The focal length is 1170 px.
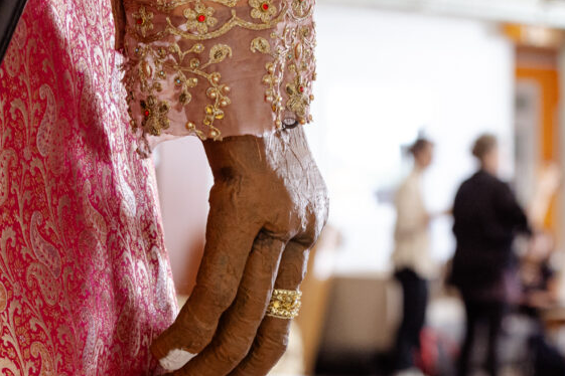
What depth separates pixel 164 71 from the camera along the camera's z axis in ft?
2.65

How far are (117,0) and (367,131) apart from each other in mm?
9904

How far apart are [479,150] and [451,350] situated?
8.44ft

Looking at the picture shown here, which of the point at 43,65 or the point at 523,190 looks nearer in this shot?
the point at 43,65

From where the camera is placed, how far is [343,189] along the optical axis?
10.6 metres

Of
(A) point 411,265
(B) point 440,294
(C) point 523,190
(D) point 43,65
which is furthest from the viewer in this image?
(C) point 523,190

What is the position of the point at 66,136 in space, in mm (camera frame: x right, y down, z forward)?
(-148, -35, 814)

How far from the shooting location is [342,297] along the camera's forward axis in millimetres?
8836

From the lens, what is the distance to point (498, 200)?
6516mm

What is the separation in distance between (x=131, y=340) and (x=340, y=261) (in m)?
9.85

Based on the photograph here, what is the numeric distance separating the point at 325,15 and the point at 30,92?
9.56 meters

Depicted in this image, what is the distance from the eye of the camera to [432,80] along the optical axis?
11.1 meters

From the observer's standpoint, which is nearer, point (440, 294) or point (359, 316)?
point (359, 316)

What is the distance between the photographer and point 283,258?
81 cm

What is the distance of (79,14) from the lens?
2.80 feet

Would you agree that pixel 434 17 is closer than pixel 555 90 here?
Yes

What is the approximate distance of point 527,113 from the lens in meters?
14.6

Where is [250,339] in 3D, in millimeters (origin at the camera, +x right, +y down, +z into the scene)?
(-22, 102, 783)

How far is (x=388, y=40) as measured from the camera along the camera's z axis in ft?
35.2

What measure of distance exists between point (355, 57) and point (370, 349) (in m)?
2.98

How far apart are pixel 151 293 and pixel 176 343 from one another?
10cm

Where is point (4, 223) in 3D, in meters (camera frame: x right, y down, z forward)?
(-0.18, 0.02, 0.76)

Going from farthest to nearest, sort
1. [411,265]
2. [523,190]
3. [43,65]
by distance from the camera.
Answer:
[523,190]
[411,265]
[43,65]
